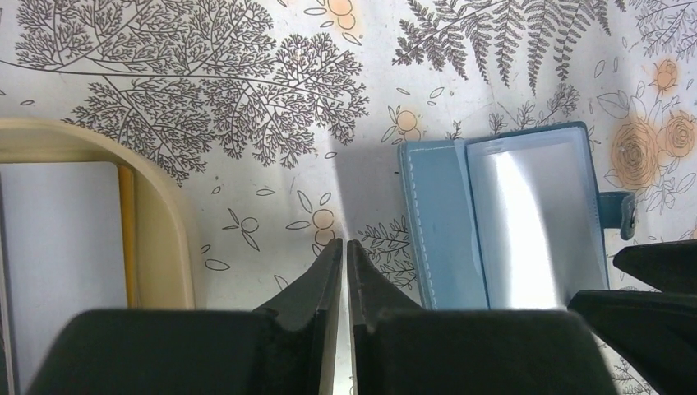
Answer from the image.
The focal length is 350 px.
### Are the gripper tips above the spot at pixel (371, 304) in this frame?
Yes.

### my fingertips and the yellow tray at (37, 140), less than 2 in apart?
No.

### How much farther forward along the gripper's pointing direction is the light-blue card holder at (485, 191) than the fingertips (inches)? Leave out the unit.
0.9

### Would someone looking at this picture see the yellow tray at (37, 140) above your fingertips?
Yes.

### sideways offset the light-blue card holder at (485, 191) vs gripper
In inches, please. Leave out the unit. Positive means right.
2.5

